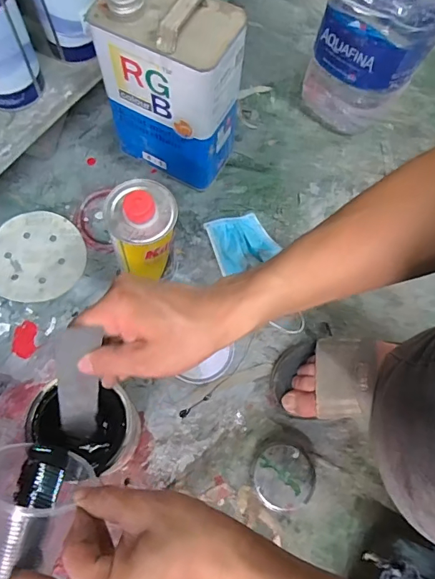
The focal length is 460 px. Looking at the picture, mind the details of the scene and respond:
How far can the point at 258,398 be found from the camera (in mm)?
619

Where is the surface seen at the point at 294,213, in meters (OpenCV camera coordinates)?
(0.120, -0.119, 0.717)

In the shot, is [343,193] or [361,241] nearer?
[361,241]

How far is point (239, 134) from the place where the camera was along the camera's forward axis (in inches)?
29.69

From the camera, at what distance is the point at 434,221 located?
1.038 ft

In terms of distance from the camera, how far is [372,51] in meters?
0.626

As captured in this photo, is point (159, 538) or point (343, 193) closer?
point (159, 538)

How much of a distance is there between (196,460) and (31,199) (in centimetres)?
45.9

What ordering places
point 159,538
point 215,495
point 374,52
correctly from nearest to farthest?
point 159,538 < point 215,495 < point 374,52

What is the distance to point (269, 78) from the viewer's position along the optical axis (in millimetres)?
801

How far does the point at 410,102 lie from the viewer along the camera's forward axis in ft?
2.626

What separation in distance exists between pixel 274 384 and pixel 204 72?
1.287ft

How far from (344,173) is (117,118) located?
36.8cm

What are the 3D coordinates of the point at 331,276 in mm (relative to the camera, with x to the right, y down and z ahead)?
(82, -10, 334)

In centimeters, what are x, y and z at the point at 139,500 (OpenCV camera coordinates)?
(-5.5, 14.8, 31.9)

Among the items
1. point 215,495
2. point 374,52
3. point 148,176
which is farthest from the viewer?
point 148,176

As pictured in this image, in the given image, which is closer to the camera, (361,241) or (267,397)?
(361,241)

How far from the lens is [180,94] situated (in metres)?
0.543

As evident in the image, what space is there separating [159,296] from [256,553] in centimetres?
18.3

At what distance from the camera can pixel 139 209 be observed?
504 millimetres

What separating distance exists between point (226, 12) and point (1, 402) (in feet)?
1.829

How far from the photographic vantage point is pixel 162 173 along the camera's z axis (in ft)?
2.360

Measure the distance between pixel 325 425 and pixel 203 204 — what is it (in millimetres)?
369
